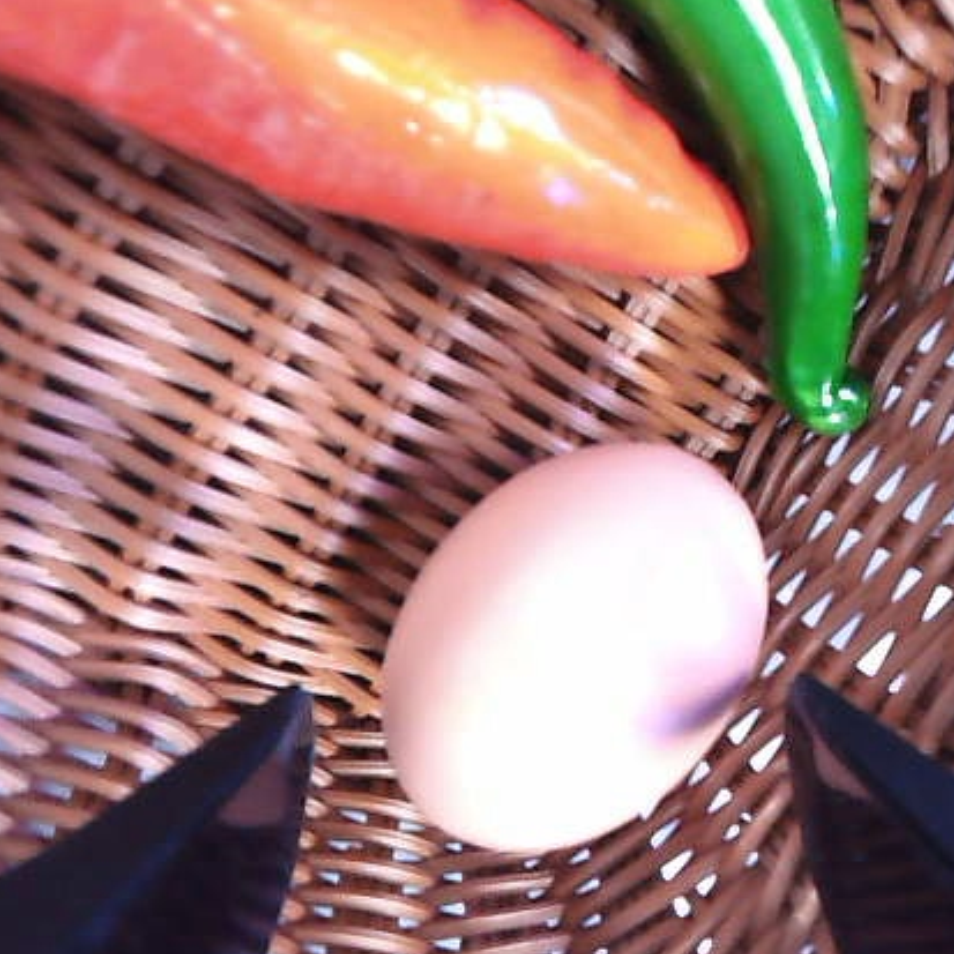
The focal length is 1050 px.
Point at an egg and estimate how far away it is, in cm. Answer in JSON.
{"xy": [574, 645], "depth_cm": 12.6}
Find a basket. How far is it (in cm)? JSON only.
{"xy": [148, 426], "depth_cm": 14.6}
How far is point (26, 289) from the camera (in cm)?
13.9
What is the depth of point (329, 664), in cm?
16.5
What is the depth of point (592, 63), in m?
0.123
